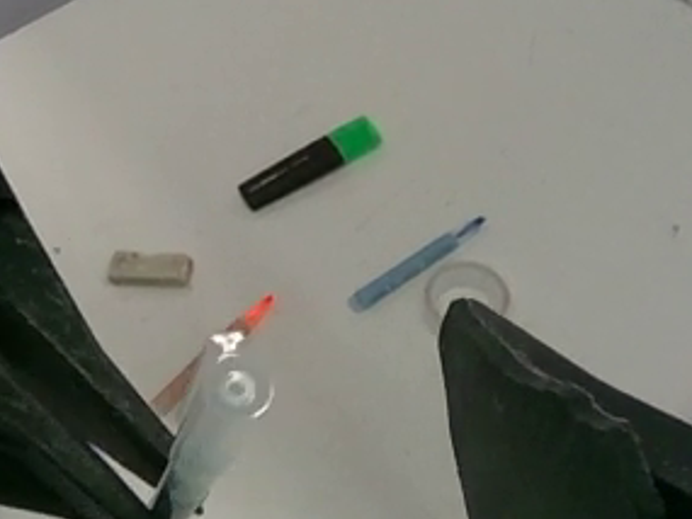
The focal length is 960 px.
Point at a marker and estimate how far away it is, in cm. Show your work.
Position in the image: (338, 149)
Endpoints: (243, 198), (376, 128)
Size in pixels = sqrt((376 - 243)^2 + (198 - 128)^2) = 150 px
Actual size: about 10.6 cm
Distance = focal length * actual size / size in pixels = 960 * 10.6 / 150 = 67.8 cm
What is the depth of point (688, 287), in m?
0.566
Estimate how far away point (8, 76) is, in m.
0.802
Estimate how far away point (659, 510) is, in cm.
7.5
